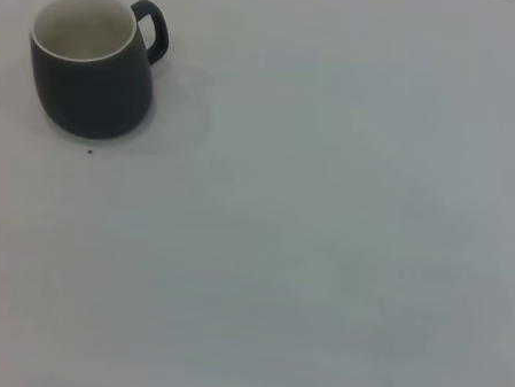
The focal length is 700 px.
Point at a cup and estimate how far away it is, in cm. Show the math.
Pixel: (88, 91)
Opposite edges: (32, 59), (150, 73)
Size in the image = √((150 - 32)² + (73 - 59)²) = 119 px
Real size ≈ 9.2 cm
Distance = focal length · real size / size in the image = 700 · 9.2 / 119 = 54.1 cm
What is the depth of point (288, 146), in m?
0.605
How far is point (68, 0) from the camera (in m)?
0.556
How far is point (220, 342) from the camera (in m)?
0.506
